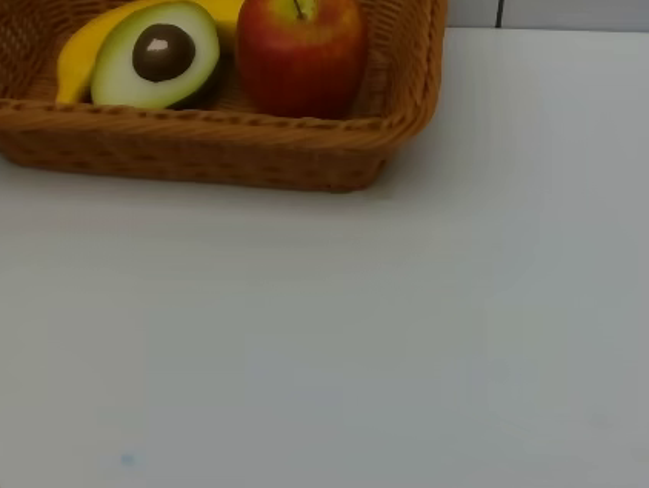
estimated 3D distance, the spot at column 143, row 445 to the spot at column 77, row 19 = 36.3 centimetres
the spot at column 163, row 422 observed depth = 45.7 centimetres
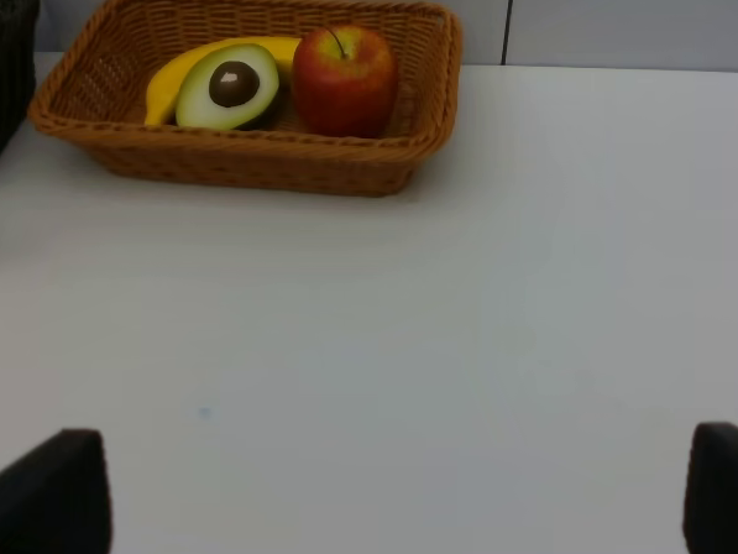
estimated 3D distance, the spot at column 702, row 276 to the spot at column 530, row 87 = 24.3 centimetres
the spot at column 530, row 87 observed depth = 67.5 centimetres
